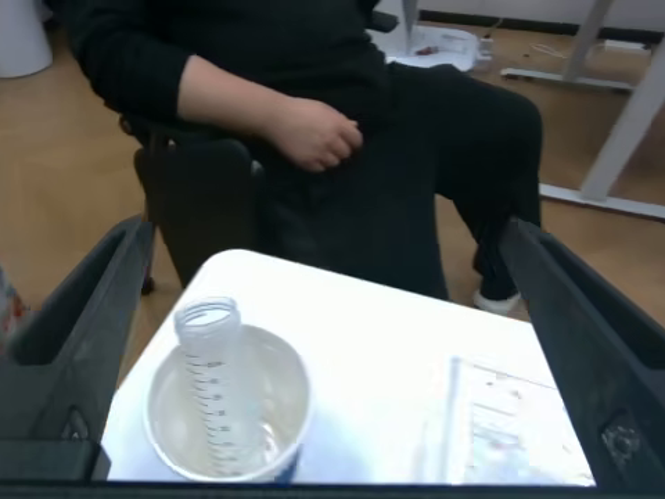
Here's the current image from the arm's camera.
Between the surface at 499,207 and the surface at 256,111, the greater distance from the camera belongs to the surface at 499,207.
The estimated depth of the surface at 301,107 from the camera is 62.5cm.
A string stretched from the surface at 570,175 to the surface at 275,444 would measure 181.0cm.
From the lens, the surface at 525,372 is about 24.2cm away.
